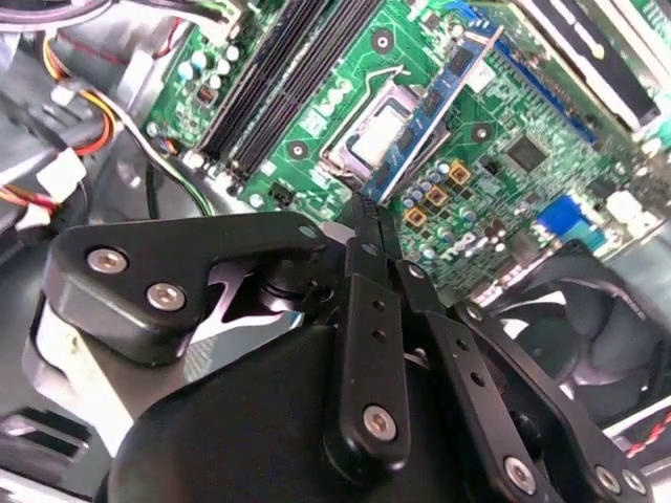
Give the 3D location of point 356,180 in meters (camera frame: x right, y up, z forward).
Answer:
(0.014, 0.041, 0.251)

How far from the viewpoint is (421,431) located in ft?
0.251

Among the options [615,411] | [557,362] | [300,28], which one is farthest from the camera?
[300,28]

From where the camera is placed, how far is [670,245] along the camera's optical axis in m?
0.209

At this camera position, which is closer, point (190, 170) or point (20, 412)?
point (20, 412)

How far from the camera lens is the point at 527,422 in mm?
99

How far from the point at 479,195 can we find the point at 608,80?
108 mm

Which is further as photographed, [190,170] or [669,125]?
[190,170]

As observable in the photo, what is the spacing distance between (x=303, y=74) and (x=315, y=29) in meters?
0.023

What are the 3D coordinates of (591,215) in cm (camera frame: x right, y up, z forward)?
(15.7, 2.0, 25.2)

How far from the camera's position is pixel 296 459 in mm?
61

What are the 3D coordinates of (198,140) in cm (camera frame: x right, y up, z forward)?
(-7.5, 5.9, 22.9)

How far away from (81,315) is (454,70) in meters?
0.168

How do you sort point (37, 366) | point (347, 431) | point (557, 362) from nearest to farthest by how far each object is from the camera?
point (347, 431) → point (37, 366) → point (557, 362)

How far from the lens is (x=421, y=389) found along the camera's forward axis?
0.087 meters

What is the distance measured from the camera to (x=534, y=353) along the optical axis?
0.635 ft

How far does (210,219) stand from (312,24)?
153mm

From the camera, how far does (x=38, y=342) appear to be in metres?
0.080

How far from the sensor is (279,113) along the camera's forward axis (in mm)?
231

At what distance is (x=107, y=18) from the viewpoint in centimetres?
22.8

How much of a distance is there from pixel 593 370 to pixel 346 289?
13.8cm
